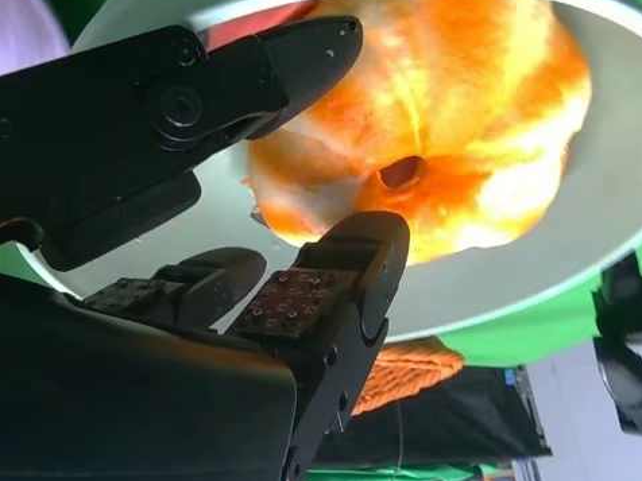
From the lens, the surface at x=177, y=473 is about 6.1 centimetres away.
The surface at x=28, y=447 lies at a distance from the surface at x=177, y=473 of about 1.9 centimetres.
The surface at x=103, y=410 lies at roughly 5.3 centimetres from the camera.
